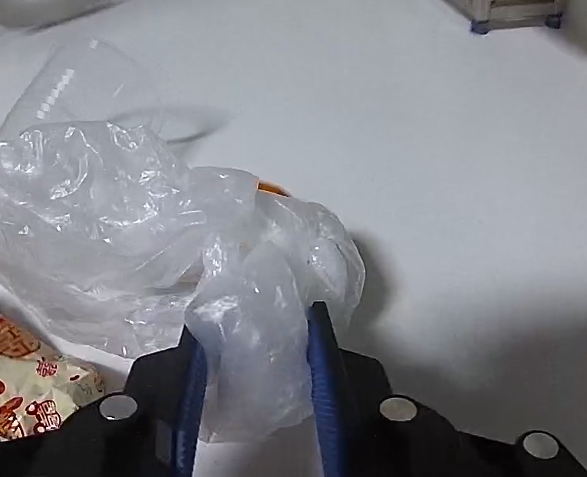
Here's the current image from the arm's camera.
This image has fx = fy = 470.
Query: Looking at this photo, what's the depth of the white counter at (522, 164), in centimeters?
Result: 19.9 cm.
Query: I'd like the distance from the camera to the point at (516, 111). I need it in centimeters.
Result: 22.4 cm.
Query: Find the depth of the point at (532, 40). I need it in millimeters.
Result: 274 mm.
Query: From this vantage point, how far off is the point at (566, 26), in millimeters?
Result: 281 mm.
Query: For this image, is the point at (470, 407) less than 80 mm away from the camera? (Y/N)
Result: N.
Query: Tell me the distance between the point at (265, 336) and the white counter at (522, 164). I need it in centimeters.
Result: 15.4 cm.
